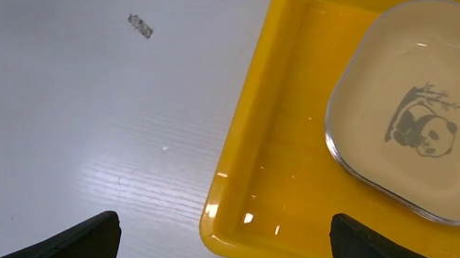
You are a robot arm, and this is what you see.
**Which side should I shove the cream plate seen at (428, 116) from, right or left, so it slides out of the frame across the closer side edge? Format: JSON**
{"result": "left"}

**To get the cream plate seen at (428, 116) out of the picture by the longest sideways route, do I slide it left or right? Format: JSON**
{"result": "left"}

